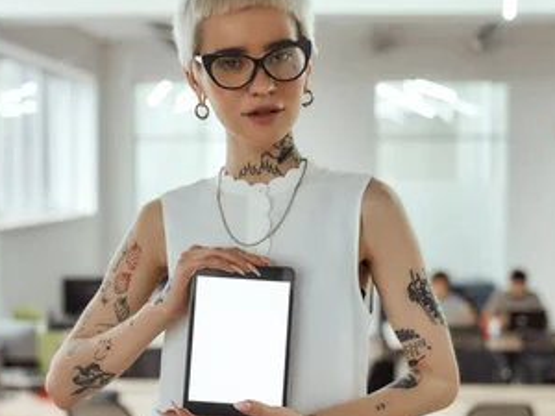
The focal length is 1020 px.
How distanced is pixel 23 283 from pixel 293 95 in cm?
961

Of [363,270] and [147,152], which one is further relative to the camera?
[147,152]

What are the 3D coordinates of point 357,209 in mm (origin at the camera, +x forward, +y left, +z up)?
(1287, -102, -2)

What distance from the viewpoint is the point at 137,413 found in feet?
20.5

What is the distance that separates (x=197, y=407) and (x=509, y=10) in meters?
5.12

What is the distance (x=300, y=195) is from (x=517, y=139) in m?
12.3

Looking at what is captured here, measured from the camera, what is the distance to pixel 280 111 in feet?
4.24

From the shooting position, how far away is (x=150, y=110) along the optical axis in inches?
541

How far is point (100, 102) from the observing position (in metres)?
13.6

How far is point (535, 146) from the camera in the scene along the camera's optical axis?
1317 cm

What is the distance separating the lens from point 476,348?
312 inches

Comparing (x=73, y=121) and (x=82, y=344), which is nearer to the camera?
(x=82, y=344)

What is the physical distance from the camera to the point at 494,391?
6918mm

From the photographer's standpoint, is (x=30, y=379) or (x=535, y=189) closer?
(x=30, y=379)

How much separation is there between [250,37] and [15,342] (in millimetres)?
6013

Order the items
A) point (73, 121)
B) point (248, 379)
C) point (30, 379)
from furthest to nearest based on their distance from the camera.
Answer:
point (73, 121)
point (30, 379)
point (248, 379)

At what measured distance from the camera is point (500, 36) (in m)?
12.8

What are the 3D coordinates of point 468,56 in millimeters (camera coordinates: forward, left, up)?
(13098, -2458, 1949)

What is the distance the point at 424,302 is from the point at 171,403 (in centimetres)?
35

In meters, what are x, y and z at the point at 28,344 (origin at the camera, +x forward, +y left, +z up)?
(6.90, 1.69, -0.93)

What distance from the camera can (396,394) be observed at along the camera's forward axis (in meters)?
1.24

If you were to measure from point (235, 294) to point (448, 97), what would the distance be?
1179 cm

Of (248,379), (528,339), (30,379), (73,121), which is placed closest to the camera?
(248,379)
